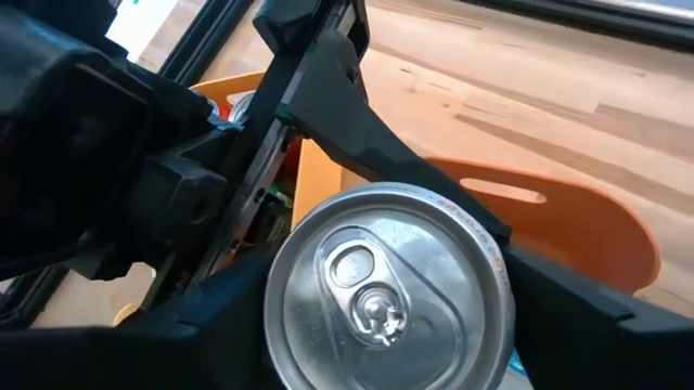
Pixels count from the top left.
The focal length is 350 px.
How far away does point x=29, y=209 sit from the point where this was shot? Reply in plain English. The distance between the lens and point x=29, y=209 is 7.5cm.
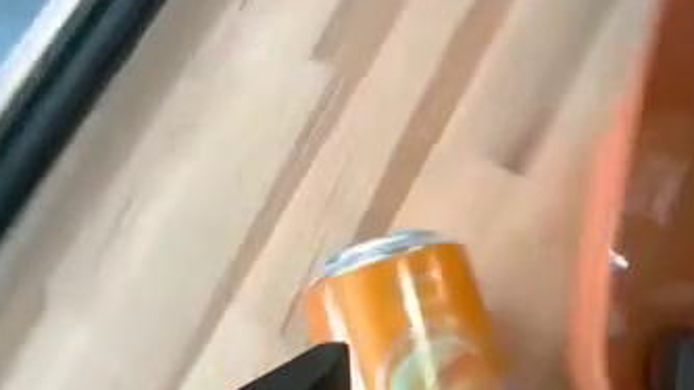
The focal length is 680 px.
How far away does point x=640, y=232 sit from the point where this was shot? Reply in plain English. The distance between the lens and point x=640, y=232 is 28.3cm.
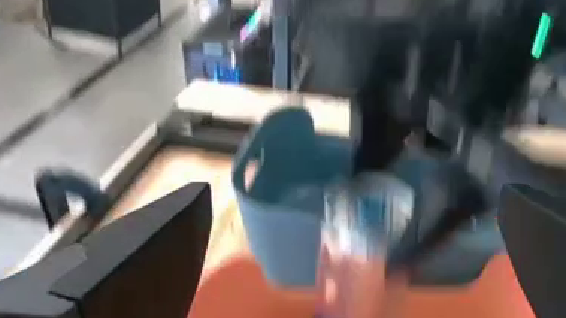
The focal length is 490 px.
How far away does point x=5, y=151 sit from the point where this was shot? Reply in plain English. The distance between the lens and point x=5, y=151 is 214.0cm.
